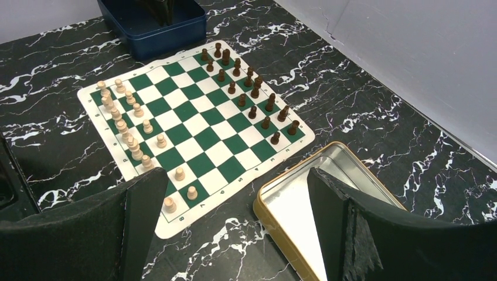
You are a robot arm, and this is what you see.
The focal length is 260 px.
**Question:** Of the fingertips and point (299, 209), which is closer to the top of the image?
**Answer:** The fingertips.

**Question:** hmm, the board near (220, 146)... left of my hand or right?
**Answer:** Left.

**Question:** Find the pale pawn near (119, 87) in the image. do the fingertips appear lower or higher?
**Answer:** Lower.

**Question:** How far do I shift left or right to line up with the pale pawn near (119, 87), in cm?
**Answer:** 23.4 cm to the left.

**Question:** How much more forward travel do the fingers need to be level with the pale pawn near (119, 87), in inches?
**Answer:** 12.3 in.

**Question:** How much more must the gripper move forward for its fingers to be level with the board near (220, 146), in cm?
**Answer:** 20.7 cm.

